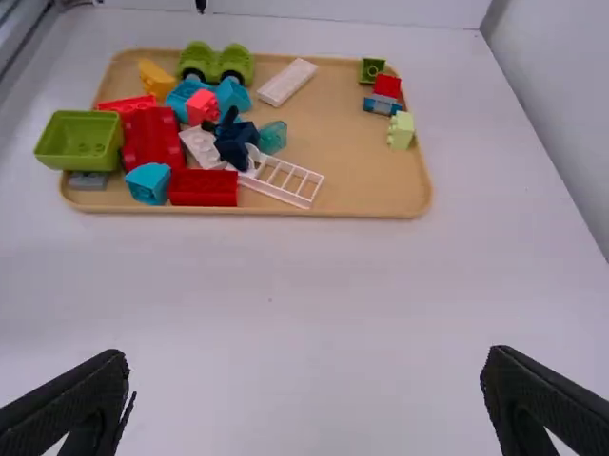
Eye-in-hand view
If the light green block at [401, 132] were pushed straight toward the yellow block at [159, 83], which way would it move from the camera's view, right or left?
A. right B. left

B. left

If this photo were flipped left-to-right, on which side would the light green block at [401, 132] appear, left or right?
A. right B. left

B. left

